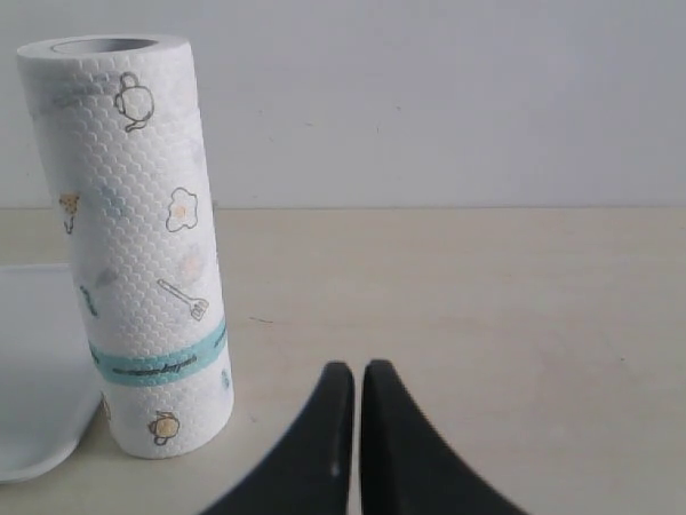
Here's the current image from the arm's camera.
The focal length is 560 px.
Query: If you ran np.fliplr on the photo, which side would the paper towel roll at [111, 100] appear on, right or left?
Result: Right
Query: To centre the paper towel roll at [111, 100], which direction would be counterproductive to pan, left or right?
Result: Right
